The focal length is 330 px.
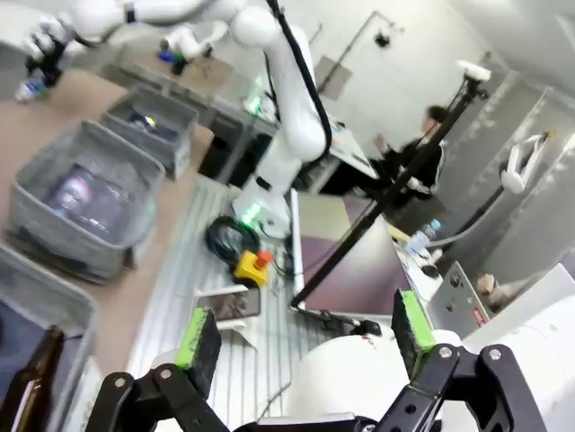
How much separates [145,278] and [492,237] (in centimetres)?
275.7

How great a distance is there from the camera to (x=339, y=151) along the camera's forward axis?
1.97 metres

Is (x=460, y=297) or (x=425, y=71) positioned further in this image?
(x=425, y=71)

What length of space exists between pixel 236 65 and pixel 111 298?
9.731 feet

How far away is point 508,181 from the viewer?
109.1cm

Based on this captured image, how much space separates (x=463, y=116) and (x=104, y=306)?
11.879 ft

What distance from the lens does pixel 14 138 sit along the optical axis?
52.0 centimetres

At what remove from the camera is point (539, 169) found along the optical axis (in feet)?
6.72

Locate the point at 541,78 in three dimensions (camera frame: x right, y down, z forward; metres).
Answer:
(2.460, -1.385, 2.239)

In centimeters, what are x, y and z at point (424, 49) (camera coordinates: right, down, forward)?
(145.5, -182.5, 292.3)

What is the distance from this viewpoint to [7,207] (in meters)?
0.41

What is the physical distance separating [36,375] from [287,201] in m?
1.01

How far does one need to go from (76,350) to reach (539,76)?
3696 mm

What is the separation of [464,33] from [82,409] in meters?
4.00

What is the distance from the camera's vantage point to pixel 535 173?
6.857ft

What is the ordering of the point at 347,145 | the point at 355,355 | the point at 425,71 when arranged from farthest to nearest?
the point at 425,71, the point at 347,145, the point at 355,355

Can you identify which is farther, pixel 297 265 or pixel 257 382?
pixel 297 265

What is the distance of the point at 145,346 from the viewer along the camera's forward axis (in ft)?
1.79

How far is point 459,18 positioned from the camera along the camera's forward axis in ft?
8.73

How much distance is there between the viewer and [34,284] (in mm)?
346

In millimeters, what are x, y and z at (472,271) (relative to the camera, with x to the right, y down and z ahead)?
(1614, 435, 2519)

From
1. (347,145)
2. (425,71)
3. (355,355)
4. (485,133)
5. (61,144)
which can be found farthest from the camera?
(425,71)

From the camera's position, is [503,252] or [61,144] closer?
[61,144]
